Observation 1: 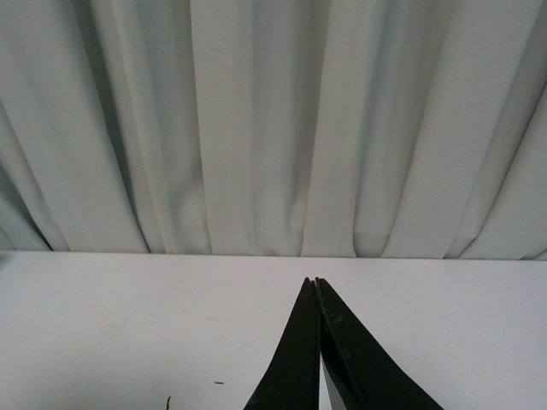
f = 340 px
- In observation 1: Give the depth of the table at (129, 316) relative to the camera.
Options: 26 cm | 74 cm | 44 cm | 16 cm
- 44 cm
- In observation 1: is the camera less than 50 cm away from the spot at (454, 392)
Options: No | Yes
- Yes
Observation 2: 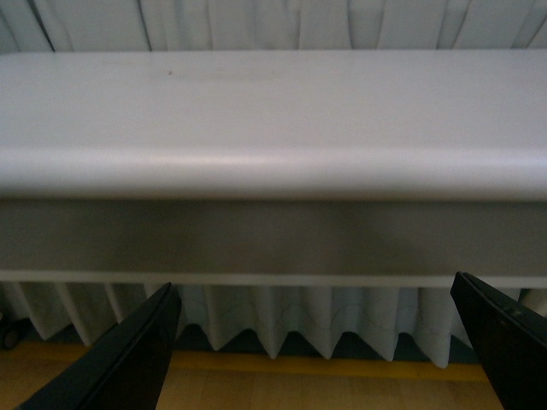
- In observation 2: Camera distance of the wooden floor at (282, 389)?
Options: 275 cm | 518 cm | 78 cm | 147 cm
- 78 cm
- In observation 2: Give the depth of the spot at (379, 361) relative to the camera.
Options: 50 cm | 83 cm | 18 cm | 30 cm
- 83 cm
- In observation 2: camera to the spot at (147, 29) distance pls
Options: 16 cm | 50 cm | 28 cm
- 50 cm
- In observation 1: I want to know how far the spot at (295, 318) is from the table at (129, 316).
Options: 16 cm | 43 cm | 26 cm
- 43 cm
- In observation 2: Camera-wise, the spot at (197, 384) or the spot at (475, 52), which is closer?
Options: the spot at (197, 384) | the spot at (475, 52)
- the spot at (475, 52)
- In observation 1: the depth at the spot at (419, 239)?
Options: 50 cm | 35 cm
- 50 cm
